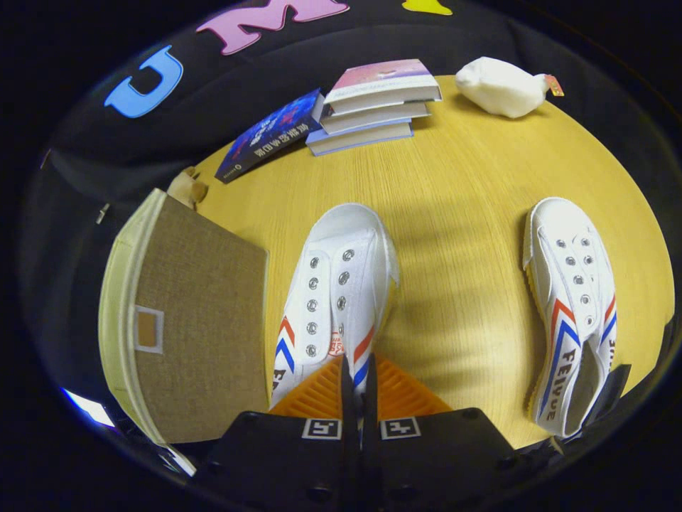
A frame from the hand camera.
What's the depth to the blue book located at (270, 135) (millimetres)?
353 mm
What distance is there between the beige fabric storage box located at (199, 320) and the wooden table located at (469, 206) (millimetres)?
297 mm
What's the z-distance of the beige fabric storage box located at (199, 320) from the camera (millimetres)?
174 mm
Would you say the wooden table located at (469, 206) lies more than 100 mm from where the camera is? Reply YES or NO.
YES
